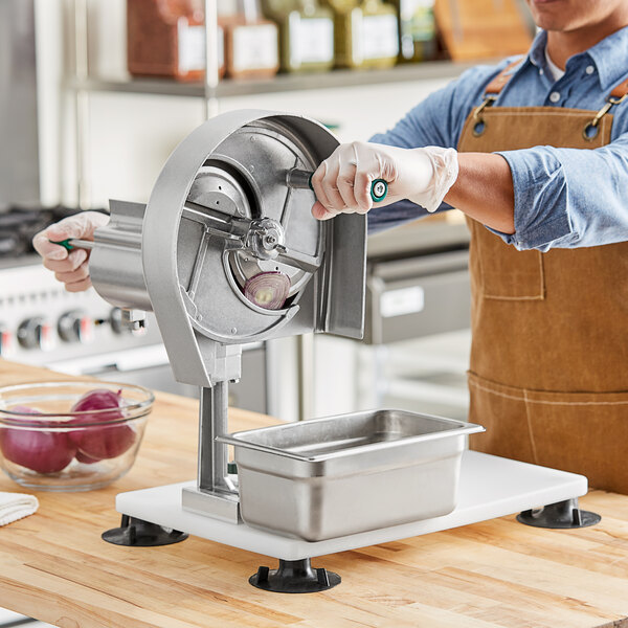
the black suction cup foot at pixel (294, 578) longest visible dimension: 9 cm.
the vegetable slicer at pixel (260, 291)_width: 37 cm.
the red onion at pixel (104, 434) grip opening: 9 cm.
